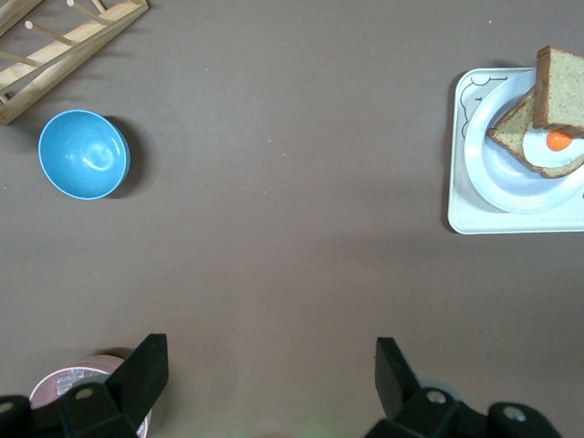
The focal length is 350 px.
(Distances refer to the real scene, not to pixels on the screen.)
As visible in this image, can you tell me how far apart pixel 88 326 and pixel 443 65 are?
76.6 cm

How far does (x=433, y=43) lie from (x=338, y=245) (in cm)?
36.0

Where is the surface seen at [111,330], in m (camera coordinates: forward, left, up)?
(0.648, 0.338, -0.199)

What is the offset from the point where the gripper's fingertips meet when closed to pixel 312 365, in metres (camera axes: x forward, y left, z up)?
(0.497, -0.043, -0.205)

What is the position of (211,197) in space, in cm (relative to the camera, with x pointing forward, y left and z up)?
(60.1, 14.2, 4.3)

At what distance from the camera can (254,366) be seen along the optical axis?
662mm

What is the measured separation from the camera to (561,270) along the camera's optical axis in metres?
0.623

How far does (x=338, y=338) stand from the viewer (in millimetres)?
650

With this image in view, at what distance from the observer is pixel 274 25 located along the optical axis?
1.799ft

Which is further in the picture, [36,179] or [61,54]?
[36,179]

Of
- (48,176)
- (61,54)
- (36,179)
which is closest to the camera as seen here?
(61,54)

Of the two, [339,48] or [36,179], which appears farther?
[36,179]

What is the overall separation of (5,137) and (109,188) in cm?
20.1

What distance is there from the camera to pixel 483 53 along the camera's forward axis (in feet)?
1.827

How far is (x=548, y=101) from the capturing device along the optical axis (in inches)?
19.22

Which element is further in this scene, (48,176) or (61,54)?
(48,176)

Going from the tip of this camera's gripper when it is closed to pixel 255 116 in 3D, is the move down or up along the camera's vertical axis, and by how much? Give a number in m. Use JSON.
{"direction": "up", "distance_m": 0.236}

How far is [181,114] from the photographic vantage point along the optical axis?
1.885 feet

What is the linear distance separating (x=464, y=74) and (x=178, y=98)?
0.462 metres

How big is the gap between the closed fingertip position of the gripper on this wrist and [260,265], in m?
0.462

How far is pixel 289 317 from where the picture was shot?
642 mm

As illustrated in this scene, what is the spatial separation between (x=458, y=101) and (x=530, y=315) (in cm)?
40.7

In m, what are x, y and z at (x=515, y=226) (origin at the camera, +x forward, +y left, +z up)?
(0.607, -0.381, -0.006)

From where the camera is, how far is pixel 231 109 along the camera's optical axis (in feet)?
1.880

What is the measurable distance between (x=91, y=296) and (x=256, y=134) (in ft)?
1.366

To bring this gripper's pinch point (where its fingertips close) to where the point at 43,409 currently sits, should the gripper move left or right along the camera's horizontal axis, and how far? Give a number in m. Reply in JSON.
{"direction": "left", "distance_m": 0.065}

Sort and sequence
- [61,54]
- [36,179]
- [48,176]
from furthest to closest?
1. [36,179]
2. [48,176]
3. [61,54]
